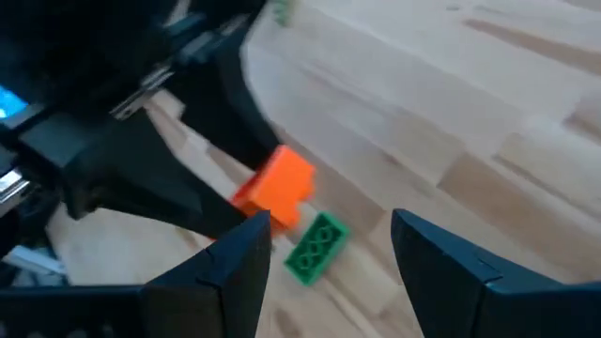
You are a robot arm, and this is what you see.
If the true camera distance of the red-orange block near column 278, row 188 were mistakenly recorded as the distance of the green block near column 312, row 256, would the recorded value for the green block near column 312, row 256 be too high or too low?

Too low

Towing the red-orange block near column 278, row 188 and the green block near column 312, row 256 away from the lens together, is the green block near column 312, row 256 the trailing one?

No

